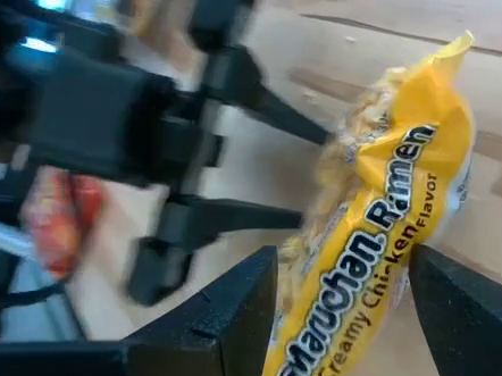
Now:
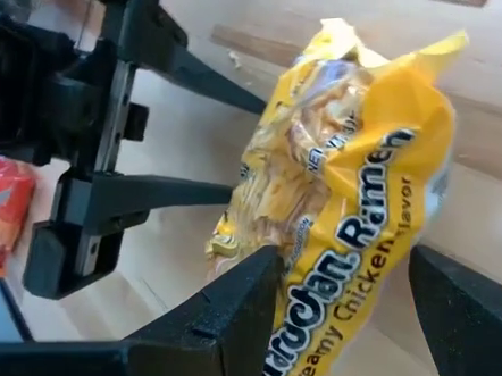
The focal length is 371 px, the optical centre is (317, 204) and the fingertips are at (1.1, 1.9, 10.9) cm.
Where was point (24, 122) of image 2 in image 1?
[144, 154]
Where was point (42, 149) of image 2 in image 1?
[147, 175]
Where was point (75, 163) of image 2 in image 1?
[174, 188]
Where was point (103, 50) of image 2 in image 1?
[203, 92]
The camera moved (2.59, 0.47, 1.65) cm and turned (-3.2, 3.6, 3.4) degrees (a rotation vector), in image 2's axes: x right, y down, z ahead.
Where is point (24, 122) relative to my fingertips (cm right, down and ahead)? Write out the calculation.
Match in image 1: (144, 154)
Lens distortion: small
With the camera's turn undone = (144, 154) rotated by (3.2, -3.6, -3.4) degrees = (110, 142)
Parallax in x = 110 - 24 = 86 px
Pixels from centre = 110 - 317 = -207 px
Depth = (focal length * move right - pixels from centre * move ahead) / parallax = (371 * 2.59 - (-207) * 1.65) / 86 = (960.89 - (-341.55)) / 86 = 1302.44 / 86 = 15.1 cm
Right of the camera ≈ -12.1 cm
Down from the camera ≈ -3.4 cm
Offset = (right, down, depth) - fingertips = (-12.1, -3.4, 15.1) - (1.1, 1.9, 10.9) = (-13.2, -5.3, 4.2) cm
Between the fingers? no
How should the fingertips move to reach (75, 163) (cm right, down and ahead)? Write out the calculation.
Match in image 1: (174, 188)
Lens distortion: small
With the camera's turn undone = (174, 188) rotated by (3.2, -3.6, -3.4) degrees = (145, 176)
Parallax in x = 145 - 75 = 70 px
Pixels from centre = 145 - 317 = -172 px
Depth = (focal length * move right - pixels from centre * move ahead) / parallax = (371 * 2.59 - (-172) * 1.65) / 70 = (960.89 - (-283.8)) / 70 = 1244.69 / 70 = 17.8 cm
Right of the camera ≈ -11.8 cm
Down from the camera ≈ -2.0 cm
Offset = (right, down, depth) - fingertips = (-11.8, -2.0, 17.8) - (1.1, 1.9, 10.9) = (-12.9, -3.9, 6.9) cm
Between the fingers? no
